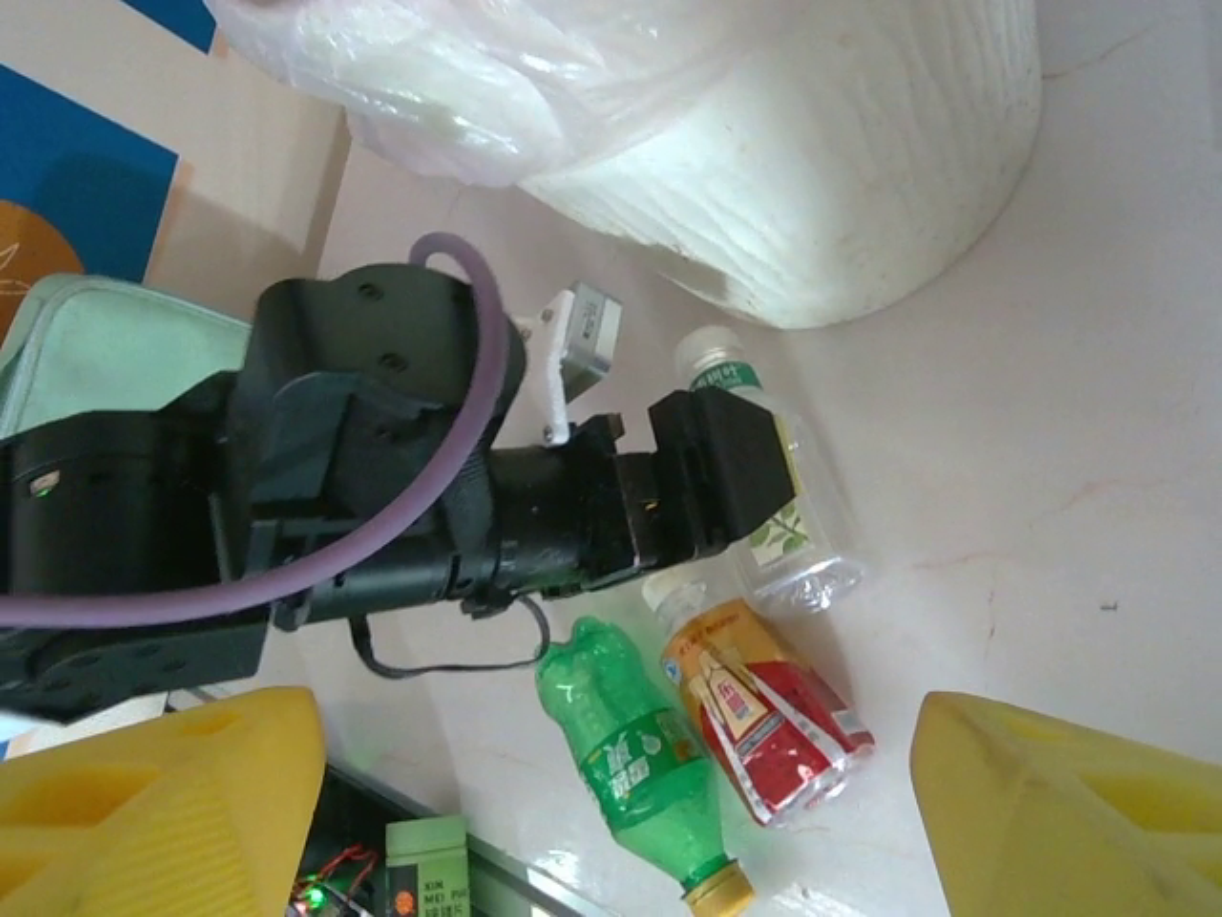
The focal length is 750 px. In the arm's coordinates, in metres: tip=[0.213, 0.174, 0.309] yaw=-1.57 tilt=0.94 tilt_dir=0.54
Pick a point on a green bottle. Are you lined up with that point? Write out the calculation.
Green bottle: pixel (640, 755)
Spot straight below the gripper: (1010, 701)
Offset right in the image ≈ -0.159 m
Offset up in the image ≈ -0.027 m
Image right, in the arm's axes = (cos(yaw), sin(yaw)) = (cos(-1.57), sin(-1.57)) = (0.001, -1.000)
Image up, in the arm's axes = (-sin(yaw), cos(yaw)) = (1.000, 0.001)
Move = offset right × image right + offset up × image up = -0.159 × (0.001, -1.000) + (-0.027) × (1.000, 0.001) = (-0.027, 0.159) m
Target = tip + move = (0.213, 0.174) + (-0.027, 0.159) = (0.186, 0.333) m
Length of the move = √((-0.027)² + 0.159²) = 0.161 m
Lined up (within 0.02 m)? 0.161 ≥ 0.02, so no
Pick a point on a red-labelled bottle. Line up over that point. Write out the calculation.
Red-labelled bottle: pixel (764, 717)
Spot straight below the gripper: (1010, 701)
Offset right in the image ≈ -0.091 m
Offset up in the image ≈ -0.007 m
Image right, in the arm's axes = (cos(yaw), sin(yaw)) = (cos(-1.57), sin(-1.57)) = (0.001, -1.000)
Image up, in the arm's axes = (-sin(yaw), cos(yaw)) = (1.000, 0.001)
Move = offset right × image right + offset up × image up = -0.091 × (0.001, -1.000) + (-0.007) × (1.000, 0.001) = (-0.007, 0.091) m
Target = tip + move = (0.213, 0.174) + (-0.007, 0.091) = (0.206, 0.265) m
Length of the move = √((-0.007)² + 0.091²) = 0.091 m
Lined up already (within 0.02 m)? 0.091 ≥ 0.02, so no
